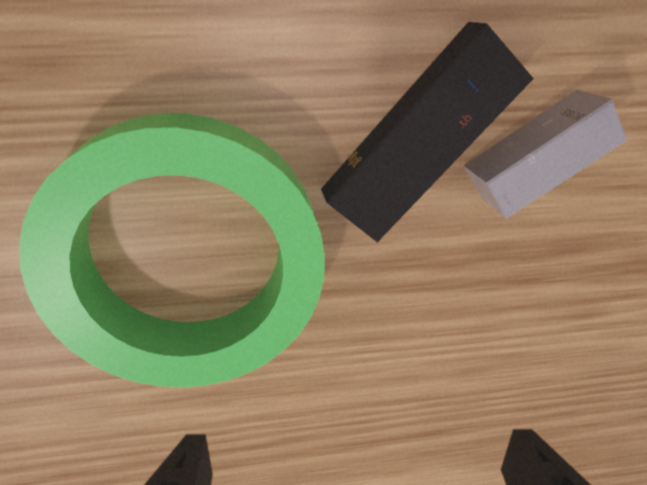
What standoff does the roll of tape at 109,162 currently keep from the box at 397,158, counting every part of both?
0.006 metres
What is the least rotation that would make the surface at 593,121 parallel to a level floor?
1°
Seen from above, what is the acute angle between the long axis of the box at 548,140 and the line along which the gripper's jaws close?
34°
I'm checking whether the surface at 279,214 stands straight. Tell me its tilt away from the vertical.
90°
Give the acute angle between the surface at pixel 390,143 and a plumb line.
89°
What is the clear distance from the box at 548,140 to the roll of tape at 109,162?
0.065 metres
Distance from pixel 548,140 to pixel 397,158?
0.056 metres
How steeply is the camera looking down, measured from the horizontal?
63°
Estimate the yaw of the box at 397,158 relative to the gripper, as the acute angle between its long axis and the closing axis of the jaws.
49°
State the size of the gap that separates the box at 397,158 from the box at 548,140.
0.013 metres
